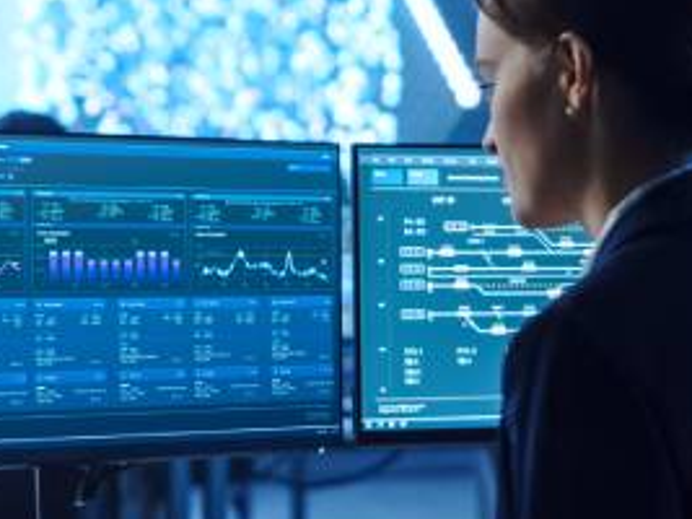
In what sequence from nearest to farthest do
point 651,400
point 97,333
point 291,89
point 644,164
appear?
point 651,400, point 644,164, point 97,333, point 291,89

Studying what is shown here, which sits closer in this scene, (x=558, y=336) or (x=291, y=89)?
(x=558, y=336)

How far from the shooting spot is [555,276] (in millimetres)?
2140

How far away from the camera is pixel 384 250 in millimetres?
2042

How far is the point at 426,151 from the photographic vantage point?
2.06 metres

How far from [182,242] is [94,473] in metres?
0.26

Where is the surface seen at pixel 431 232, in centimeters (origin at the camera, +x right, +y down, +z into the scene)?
(10, -3, 207)

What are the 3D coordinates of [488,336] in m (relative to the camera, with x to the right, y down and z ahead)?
(0.16, 0.09, 2.09)

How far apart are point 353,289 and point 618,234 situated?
70 centimetres

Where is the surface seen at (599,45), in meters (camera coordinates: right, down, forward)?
(0.19, -0.16, 1.39)

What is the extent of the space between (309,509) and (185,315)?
20.0ft

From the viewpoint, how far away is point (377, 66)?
656 centimetres

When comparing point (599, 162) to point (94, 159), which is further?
point (94, 159)

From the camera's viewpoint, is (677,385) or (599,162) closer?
(677,385)

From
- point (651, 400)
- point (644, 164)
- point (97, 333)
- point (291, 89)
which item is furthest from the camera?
point (291, 89)

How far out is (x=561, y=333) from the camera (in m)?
1.20

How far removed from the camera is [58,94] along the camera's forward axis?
20.3 ft

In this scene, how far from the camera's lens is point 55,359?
6.08 ft

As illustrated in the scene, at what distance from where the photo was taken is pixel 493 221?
2.10 m

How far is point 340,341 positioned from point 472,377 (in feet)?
0.56

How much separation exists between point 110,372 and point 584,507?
2.64 ft

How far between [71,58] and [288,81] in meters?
0.78

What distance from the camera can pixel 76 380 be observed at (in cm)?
186
